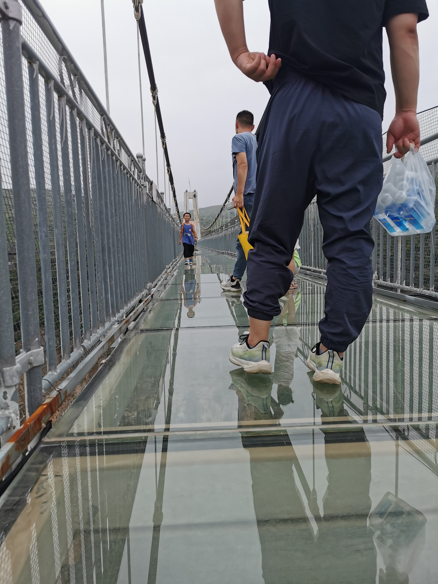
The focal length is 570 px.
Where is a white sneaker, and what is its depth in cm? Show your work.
Position in the image: (325, 365)
Opposite edges: (312, 347), (338, 383)
Size in pixels = √((338 - 312)² + (383 - 347)²) = 44 px
True size ≈ 15.6 cm
Depth = focal length · true size / size in pixels = 570 · 15.6 / 44 = 202.1 cm
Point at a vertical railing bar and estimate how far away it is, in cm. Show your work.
Position in the image: (43, 220)
Opposite edges: (29, 63), (52, 370)
Size in pixels = √((52 - 29)² + (370 - 63)²) = 308 px
True size ≈ 100.1 cm
Depth = focal length · true size / size in pixels = 570 · 100.1 / 308 = 185.2 cm
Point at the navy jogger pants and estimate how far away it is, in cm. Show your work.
Position in the image: (341, 189)
Opposite edges: (313, 82), (325, 346)
Size in pixels = √((325 - 313)² + (346 - 82)²) = 264 px
True size ≈ 90.5 cm
Depth = focal length · true size / size in pixels = 570 · 90.5 / 264 = 195.4 cm
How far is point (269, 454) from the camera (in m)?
1.594
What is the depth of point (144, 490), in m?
1.490
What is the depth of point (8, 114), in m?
1.686
